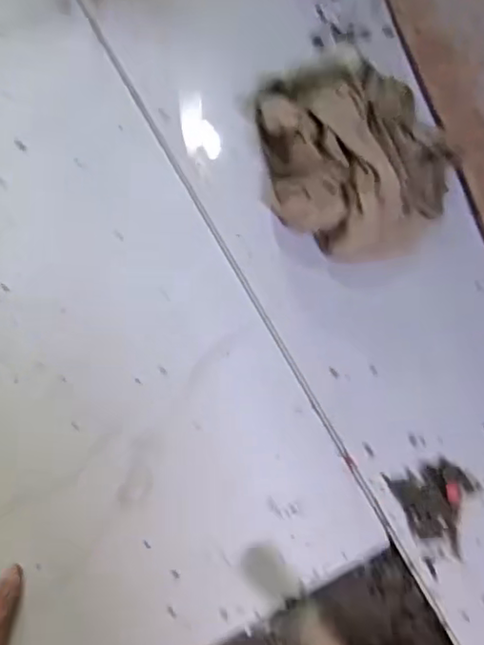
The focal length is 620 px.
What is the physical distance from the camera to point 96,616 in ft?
1.468

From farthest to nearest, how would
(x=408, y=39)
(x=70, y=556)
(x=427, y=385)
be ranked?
(x=408, y=39) → (x=427, y=385) → (x=70, y=556)

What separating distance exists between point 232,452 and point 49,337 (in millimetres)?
182

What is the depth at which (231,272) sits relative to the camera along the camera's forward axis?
549mm

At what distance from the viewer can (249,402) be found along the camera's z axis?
51.1cm

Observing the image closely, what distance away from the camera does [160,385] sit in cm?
51.4

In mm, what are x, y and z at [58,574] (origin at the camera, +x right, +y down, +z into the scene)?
(-137, 189, 454)

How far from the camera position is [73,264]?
0.552 meters

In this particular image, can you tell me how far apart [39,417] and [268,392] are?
187 mm

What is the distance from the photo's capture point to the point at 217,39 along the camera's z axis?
64.8cm

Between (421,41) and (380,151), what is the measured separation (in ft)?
0.565

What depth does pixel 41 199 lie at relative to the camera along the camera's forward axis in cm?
56.9

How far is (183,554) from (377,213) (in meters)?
0.319

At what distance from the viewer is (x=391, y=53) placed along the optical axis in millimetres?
653

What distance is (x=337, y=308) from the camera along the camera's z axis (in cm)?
53.5

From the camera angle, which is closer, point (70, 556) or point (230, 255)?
point (70, 556)

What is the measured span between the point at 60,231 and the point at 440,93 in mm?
394

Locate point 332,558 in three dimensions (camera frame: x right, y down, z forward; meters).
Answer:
(0.069, 0.179, 0.469)

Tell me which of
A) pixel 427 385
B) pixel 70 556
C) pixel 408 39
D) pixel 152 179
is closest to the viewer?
pixel 70 556

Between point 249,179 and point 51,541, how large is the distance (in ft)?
1.155

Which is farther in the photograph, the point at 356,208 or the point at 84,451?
the point at 356,208

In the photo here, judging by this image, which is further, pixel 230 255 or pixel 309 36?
pixel 309 36

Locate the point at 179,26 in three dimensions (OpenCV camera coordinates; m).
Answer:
(-0.064, -0.302, 0.649)
